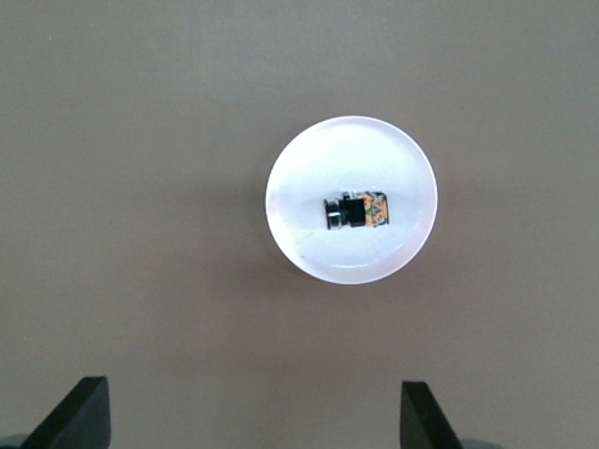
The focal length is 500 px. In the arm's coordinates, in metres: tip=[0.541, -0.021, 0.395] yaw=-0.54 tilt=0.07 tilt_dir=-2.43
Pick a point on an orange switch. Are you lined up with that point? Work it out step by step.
Orange switch: pixel (356, 212)
Where the gripper would land: (287, 199)
Offset right in the picture ≈ 0.074 m
Offset up in the picture ≈ -0.011 m
Picture right, in the arm's axes = (cos(yaw), sin(yaw)) = (cos(-0.54), sin(-0.54)) = (0.858, -0.514)
Picture up, in the arm's axes = (-sin(yaw), cos(yaw)) = (0.514, 0.858)
Move = offset right × picture right + offset up × picture up = 0.074 × (0.858, -0.514) + (-0.011) × (0.514, 0.858) = (0.058, -0.047) m
Target = tip + move = (0.541, -0.021) + (0.058, -0.047) = (0.599, -0.068) m
Distance to move = √(0.058² + (-0.047)²) = 0.075 m
Lined up (within 0.02 m)? 0.075 ≥ 0.02, so no
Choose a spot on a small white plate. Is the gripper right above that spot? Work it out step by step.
Small white plate: pixel (303, 248)
Where the gripper would land: (287, 199)
Offset right in the picture ≈ 0.018 m
Offset up in the picture ≈ -0.057 m
Picture right, in the arm's axes = (cos(yaw), sin(yaw)) = (cos(-0.54), sin(-0.54)) = (0.858, -0.514)
Picture up, in the arm's axes = (-sin(yaw), cos(yaw)) = (0.514, 0.858)
Move = offset right × picture right + offset up × picture up = 0.018 × (0.858, -0.514) + (-0.057) × (0.514, 0.858) = (-0.014, -0.058) m
Target = tip + move = (0.541, -0.021) + (-0.014, -0.058) = (0.527, -0.079) m
Distance to move = √((-0.014)² + (-0.058)²) = 0.060 m
Lined up (within 0.02 m)? 0.060 ≥ 0.02, so no
